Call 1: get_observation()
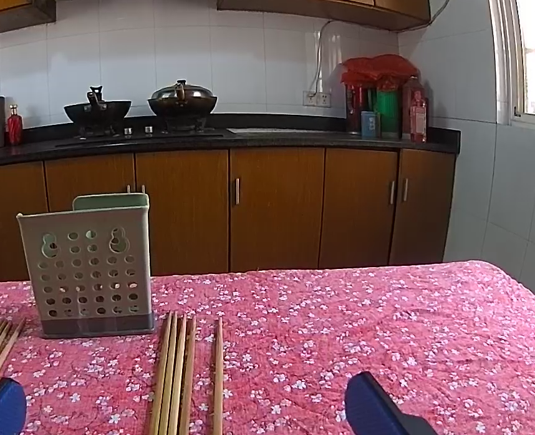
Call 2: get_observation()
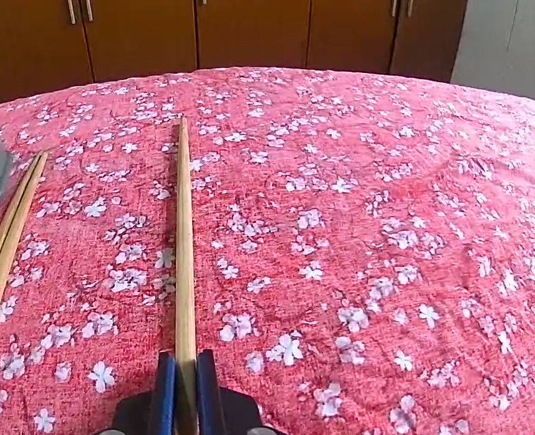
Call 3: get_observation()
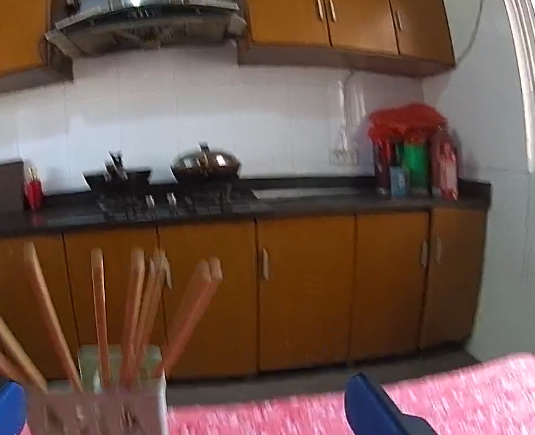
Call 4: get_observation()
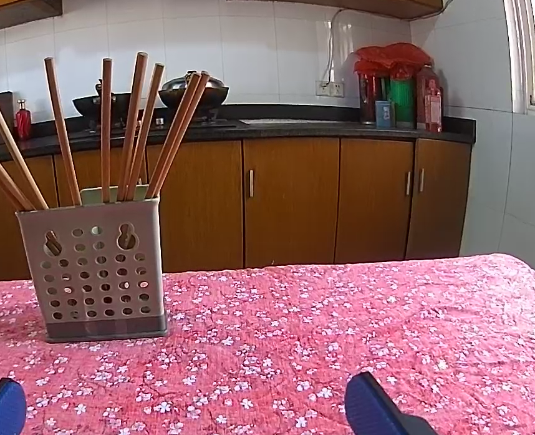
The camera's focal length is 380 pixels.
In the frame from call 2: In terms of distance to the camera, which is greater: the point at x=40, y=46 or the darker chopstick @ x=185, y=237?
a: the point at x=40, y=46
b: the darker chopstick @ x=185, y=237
a: the point at x=40, y=46
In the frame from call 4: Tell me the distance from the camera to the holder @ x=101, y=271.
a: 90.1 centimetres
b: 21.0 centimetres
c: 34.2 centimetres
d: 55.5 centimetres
c: 34.2 centimetres
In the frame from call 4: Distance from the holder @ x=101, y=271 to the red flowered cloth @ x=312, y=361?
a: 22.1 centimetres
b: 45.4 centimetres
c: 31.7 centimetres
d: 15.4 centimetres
a: 22.1 centimetres
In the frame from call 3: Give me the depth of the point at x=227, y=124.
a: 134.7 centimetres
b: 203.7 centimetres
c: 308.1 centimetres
b: 203.7 centimetres
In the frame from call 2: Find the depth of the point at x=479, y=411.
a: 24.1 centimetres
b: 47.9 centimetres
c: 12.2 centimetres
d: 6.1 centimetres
c: 12.2 centimetres
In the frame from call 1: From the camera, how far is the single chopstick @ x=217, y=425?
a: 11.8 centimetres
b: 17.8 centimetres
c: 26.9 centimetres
c: 26.9 centimetres
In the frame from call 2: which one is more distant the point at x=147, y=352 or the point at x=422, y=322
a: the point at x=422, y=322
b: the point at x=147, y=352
a: the point at x=422, y=322
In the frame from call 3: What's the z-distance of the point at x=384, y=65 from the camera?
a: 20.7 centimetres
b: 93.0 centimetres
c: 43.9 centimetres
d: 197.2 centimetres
d: 197.2 centimetres
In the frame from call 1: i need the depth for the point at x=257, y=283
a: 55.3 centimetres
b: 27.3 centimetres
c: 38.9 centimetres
a: 55.3 centimetres
